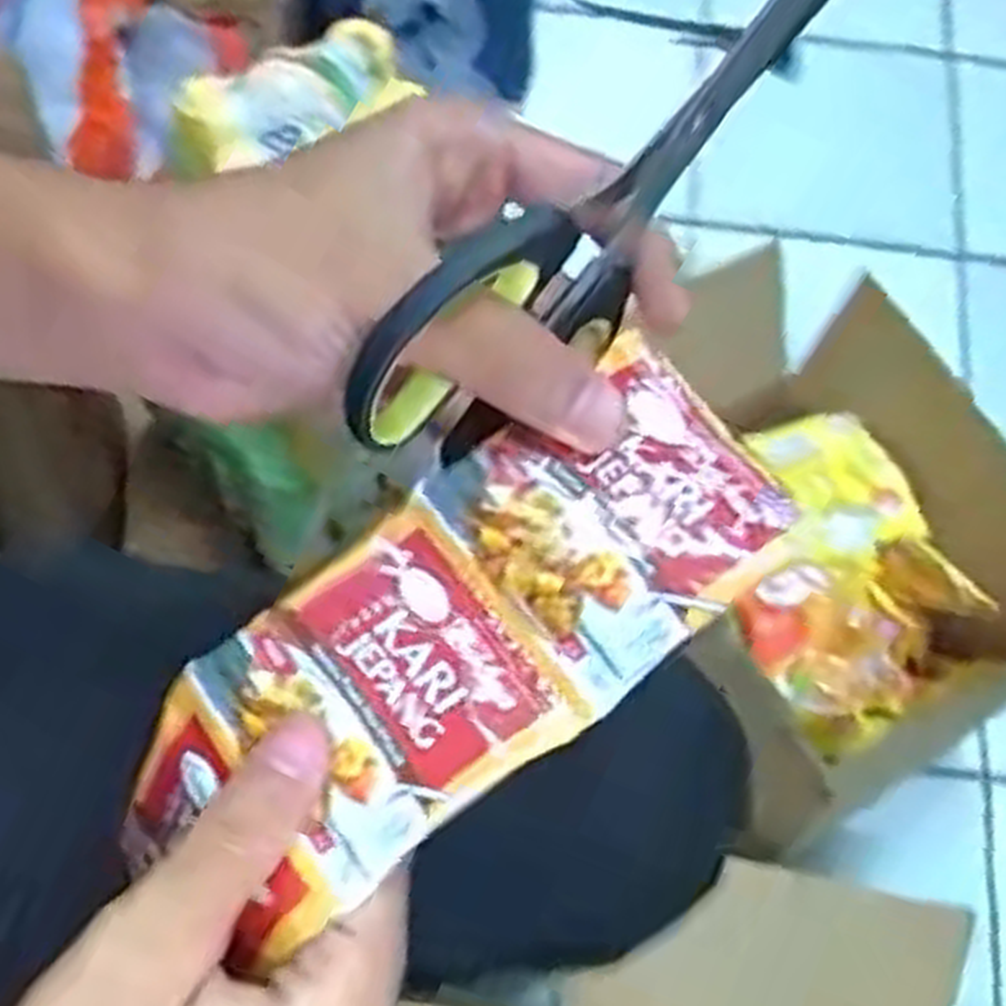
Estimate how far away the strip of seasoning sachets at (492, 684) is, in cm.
29.1
